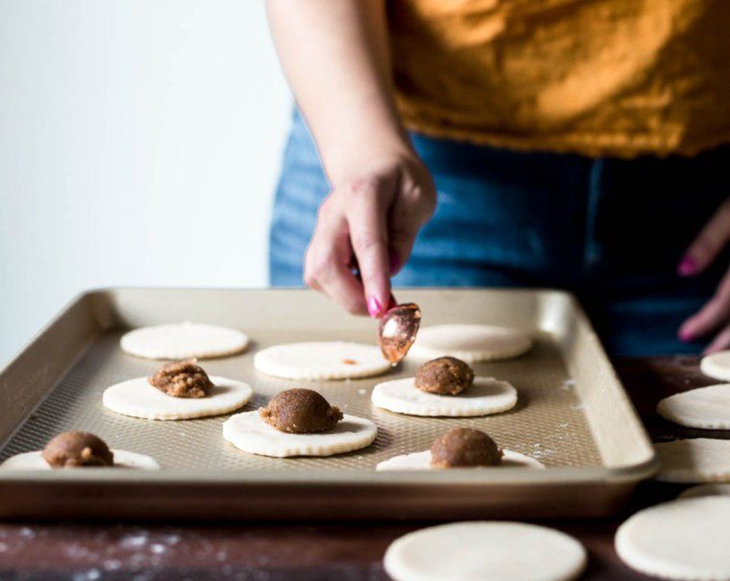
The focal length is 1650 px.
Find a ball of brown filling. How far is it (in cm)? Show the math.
Pixel: (300, 412)
Edges: (258, 409), (341, 415)
Apparent size = sqrt((341 - 258)**2 + (415 - 409)**2) = 83 px
Physical size ~ 4.4 cm
Depth = focal length * physical size / apparent size = 1650 * 4.4 / 83 = 87.5 cm
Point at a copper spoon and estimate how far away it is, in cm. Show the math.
Pixel: (398, 331)
Edges: (388, 359), (409, 302)
Apparent size = sqrt((409 - 388)**2 + (359 - 302)**2) = 61 px
Physical size ~ 3.5 cm
Depth = focal length * physical size / apparent size = 1650 * 3.5 / 61 = 94.7 cm
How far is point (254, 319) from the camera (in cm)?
109.8
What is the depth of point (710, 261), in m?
1.13
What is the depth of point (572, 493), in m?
0.75
